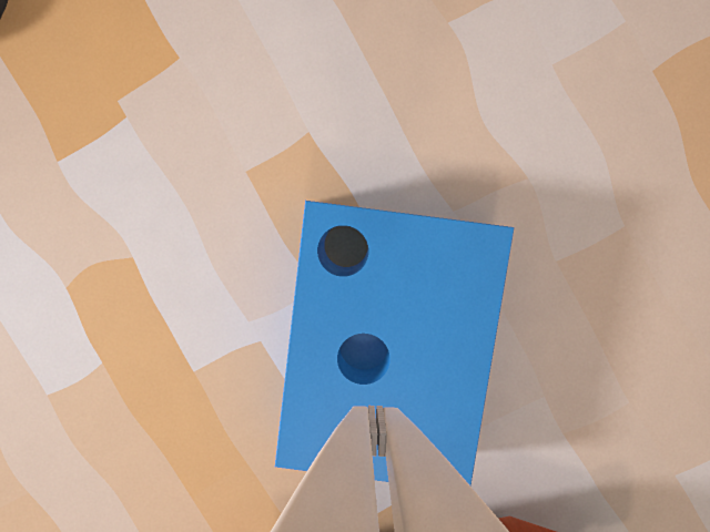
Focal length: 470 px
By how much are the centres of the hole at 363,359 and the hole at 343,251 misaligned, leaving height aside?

2.0 inches.

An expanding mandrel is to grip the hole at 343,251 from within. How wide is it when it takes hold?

0.9 inches.

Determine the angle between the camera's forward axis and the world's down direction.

7°.

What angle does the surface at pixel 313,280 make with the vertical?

90°.

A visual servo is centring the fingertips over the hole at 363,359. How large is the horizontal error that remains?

0.2 inches.

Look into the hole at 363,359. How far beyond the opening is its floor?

0.8 inches.

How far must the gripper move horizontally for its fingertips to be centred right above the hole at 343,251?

1.9 inches.

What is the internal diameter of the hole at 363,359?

0.9 inches.

